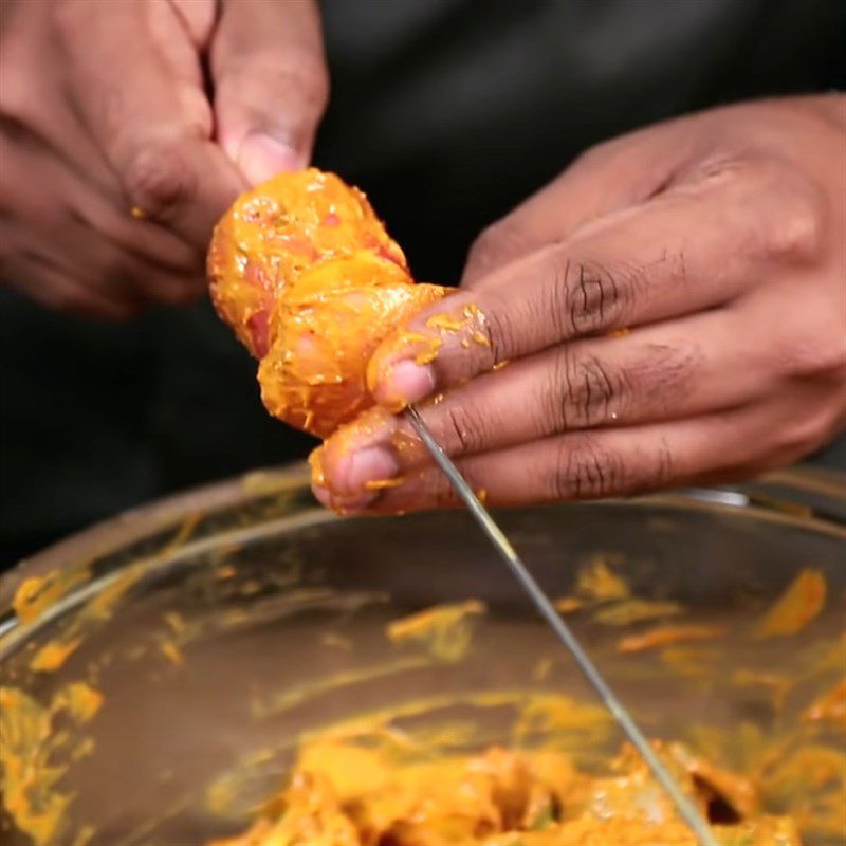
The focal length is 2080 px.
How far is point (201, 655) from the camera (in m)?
0.499
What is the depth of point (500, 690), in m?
0.510
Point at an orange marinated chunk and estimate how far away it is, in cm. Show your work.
Location: (312, 293)
Edges: (289, 175), (335, 428)
Apparent size = √((335 − 289)² + (428 − 175)²) = 257 px
Actual size ≈ 5.0 cm
Depth = focal length × actual size / apparent size = 2080 × 5.0 / 257 = 40.5 cm
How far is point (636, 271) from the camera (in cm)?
39.8
